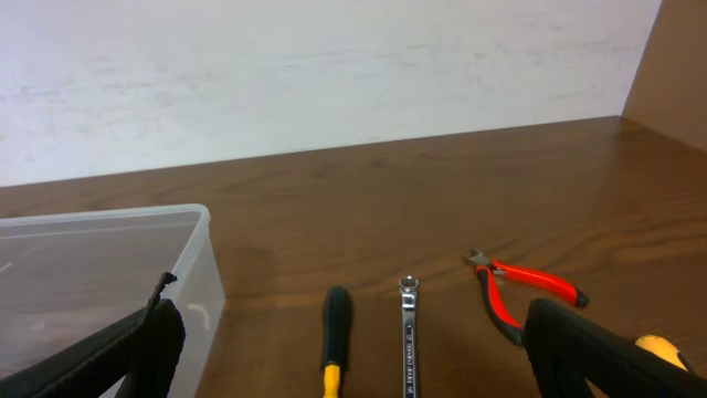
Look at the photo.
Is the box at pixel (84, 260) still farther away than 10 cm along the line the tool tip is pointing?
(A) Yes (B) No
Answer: A
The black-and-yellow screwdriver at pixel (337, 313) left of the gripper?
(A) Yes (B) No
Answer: A
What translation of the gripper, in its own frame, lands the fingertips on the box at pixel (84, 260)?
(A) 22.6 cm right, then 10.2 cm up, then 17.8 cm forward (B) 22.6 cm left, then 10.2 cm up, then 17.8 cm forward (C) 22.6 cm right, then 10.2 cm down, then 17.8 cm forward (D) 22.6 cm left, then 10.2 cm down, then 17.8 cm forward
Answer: D
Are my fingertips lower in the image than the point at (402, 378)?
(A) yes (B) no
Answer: B
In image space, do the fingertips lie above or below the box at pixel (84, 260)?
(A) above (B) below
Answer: B
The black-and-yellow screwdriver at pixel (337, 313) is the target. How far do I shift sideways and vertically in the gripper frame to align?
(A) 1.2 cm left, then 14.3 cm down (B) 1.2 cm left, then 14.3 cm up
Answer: A
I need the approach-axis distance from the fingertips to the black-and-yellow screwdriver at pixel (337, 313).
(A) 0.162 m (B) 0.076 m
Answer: A
